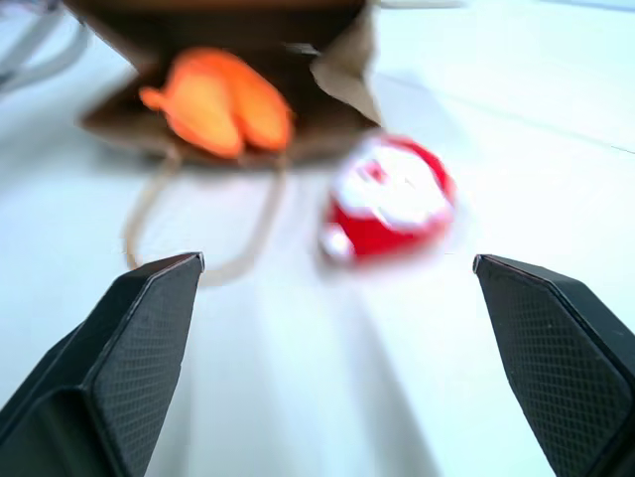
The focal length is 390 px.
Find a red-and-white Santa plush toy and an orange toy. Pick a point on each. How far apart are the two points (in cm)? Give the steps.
Red-and-white Santa plush toy: at (391, 203), depth ~ 18.3 cm
Orange toy: at (216, 103), depth ~ 22.9 cm
Gap across the image ~ 11.2 cm
Depth gap = 22.9 - 18.3 = 4.6 cm
Distance = sqrt(gap across the image**2 + depth gap**2) = sqrt(11.2**2 + 4.6**2) = 12.1 cm
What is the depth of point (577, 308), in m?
0.07
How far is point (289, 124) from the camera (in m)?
0.25
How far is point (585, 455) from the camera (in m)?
0.06
